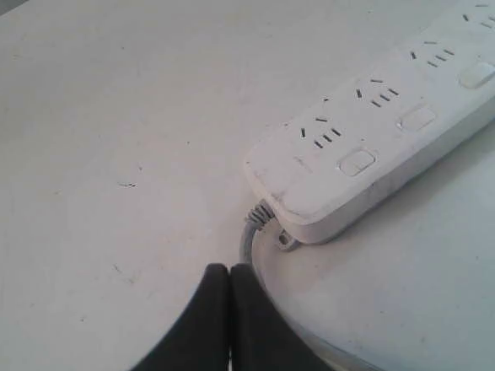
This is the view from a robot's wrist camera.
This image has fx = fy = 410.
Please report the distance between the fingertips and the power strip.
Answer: 145 mm
